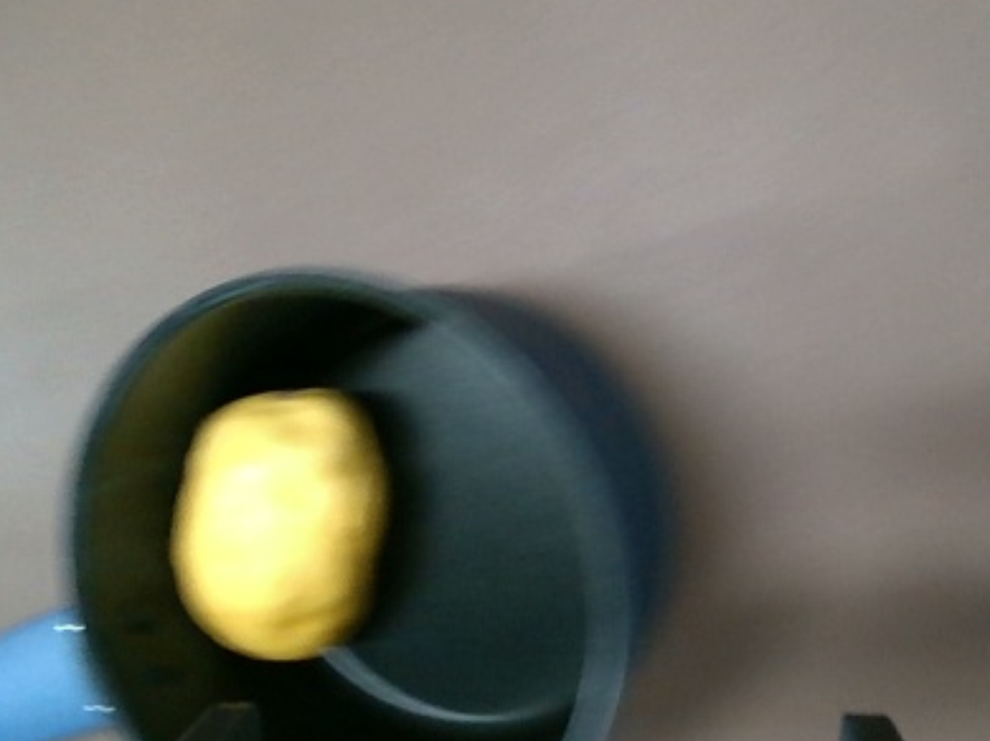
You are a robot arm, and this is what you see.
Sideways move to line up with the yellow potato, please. left 9.6cm
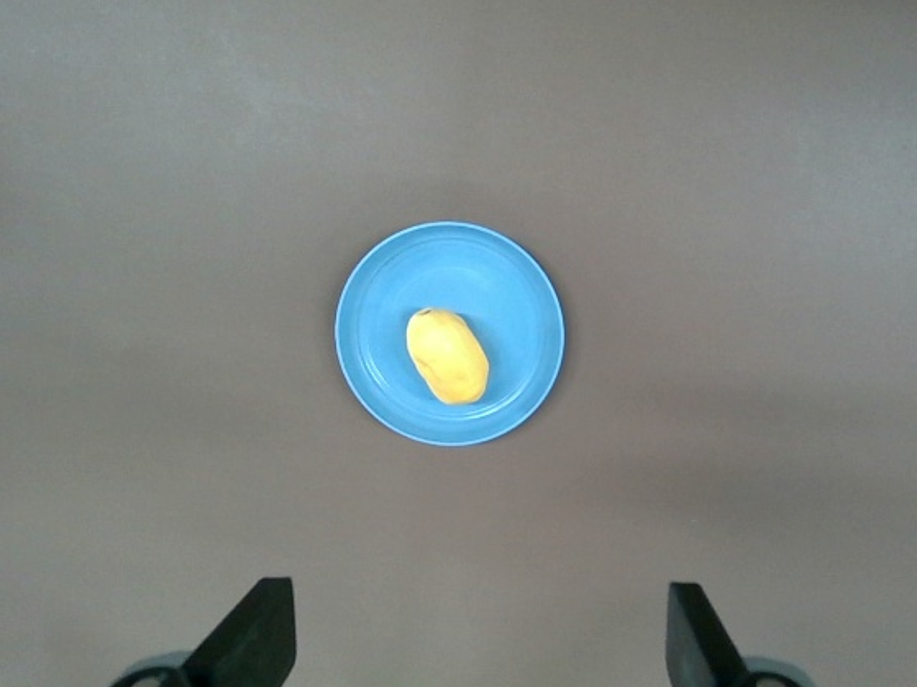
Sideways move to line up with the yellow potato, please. left 5.3cm
